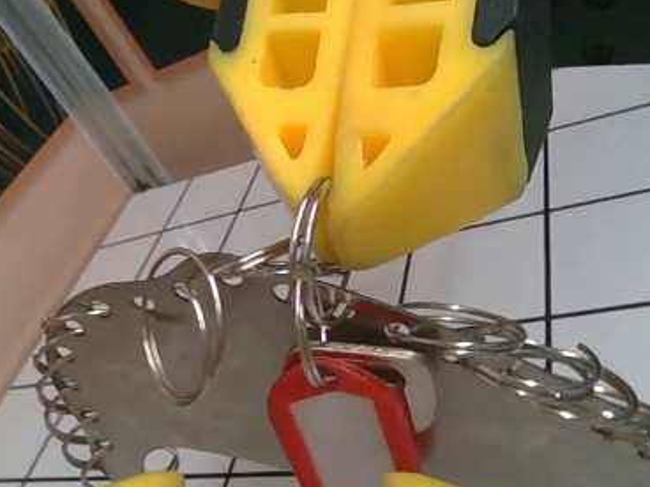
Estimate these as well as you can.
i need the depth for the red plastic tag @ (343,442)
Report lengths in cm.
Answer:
12.2 centimetres
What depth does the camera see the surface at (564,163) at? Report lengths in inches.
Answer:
21.0 inches
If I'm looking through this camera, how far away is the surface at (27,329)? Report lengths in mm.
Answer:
717 millimetres
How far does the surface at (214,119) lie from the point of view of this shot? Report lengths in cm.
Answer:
85.2 centimetres
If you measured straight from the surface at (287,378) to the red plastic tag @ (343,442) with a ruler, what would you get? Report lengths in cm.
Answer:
1.5 centimetres
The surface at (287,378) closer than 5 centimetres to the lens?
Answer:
nope
